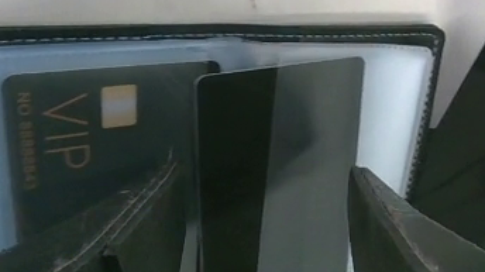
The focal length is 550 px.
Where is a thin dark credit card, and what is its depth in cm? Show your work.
Location: (86, 128)
Edges: (11, 157), (191, 138)
Apparent size = √((191 - 11)² + (157 - 138)²) = 181 px
Actual size ≈ 4.5 cm
Distance from the camera = focal length · actual size / apparent size = 550 · 4.5 / 181 = 13.7 cm
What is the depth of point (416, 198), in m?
0.213
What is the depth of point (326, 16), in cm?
16.9
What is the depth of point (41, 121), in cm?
13.1
